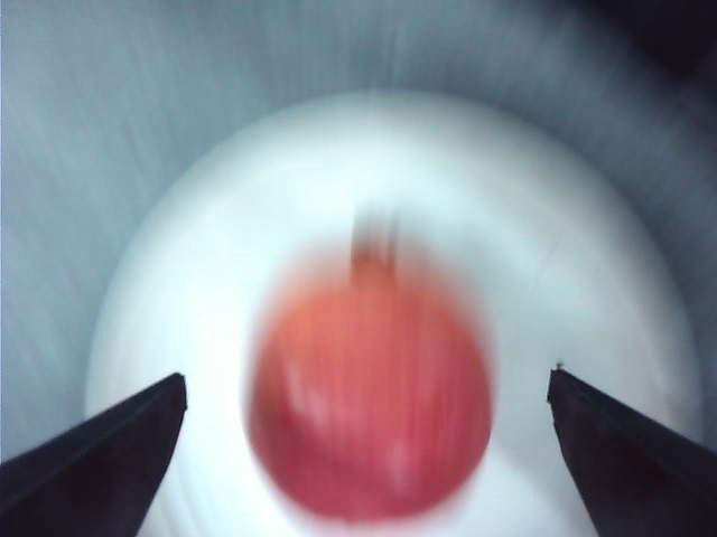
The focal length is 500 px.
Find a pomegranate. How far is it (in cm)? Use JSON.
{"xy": [370, 405], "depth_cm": 14.9}
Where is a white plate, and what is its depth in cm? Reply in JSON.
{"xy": [564, 274], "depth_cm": 19.3}
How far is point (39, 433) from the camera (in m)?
0.220
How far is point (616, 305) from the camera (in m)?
0.188
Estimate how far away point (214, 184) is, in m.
0.227
